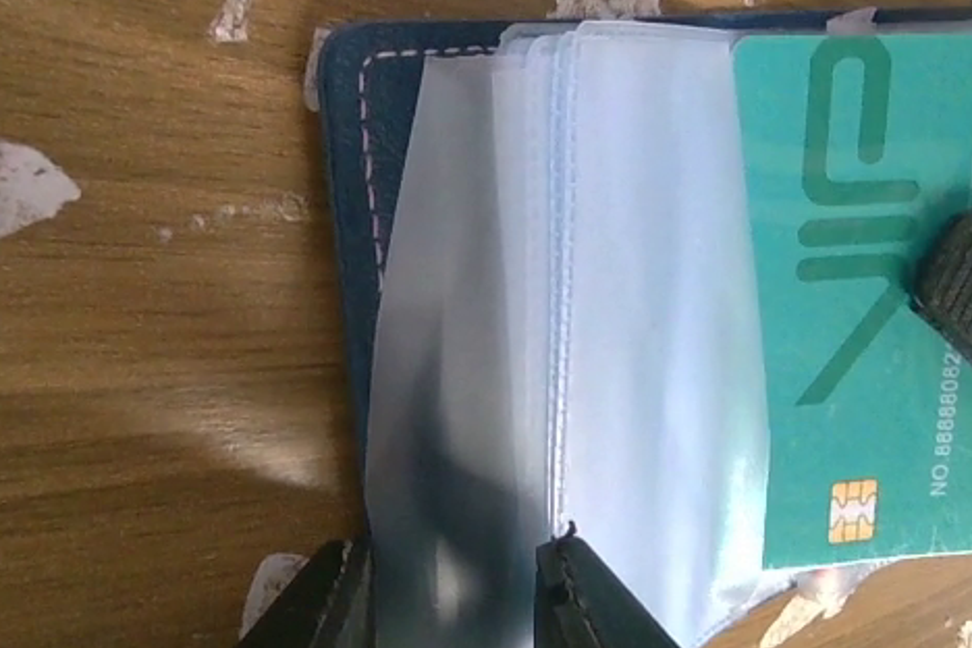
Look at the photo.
By how much should the gripper move forward to bring its tips level with the green card located at x=887, y=268 (cm)? Reply in plain English.
4.1 cm.
Compute the lateral displacement of the green card located at x=887, y=268 from the center of the fingertips. I need it in cm. Reply in plain English.
Probably 6.6 cm to the right.
